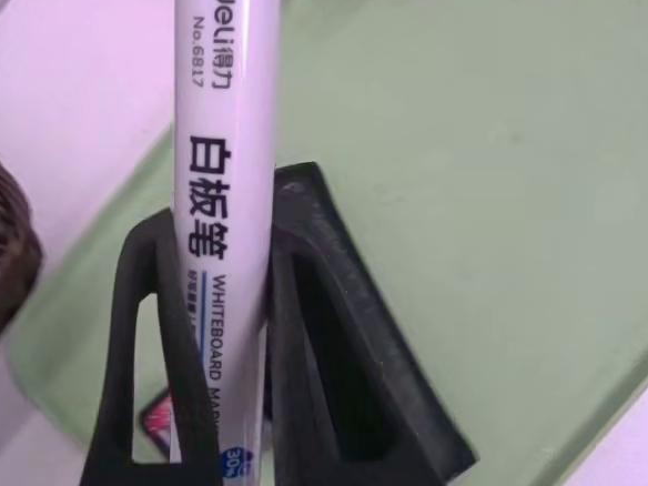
Distance between the white whiteboard marker at (228, 87) and the spot at pixel (443, 48) please Answer: About 31.7 centimetres apart.
Under 60 centimetres from the camera, the spot at pixel (443, 48)? Answer: Yes.
How far away does the white whiteboard marker at (228, 87) sit from the point where this was shot? Answer: The white whiteboard marker at (228, 87) sits about 11.5 centimetres away.
The spot at pixel (228, 281) vs the spot at pixel (334, 70), which is nearer the lens? Answer: The spot at pixel (228, 281) is nearer the lens.
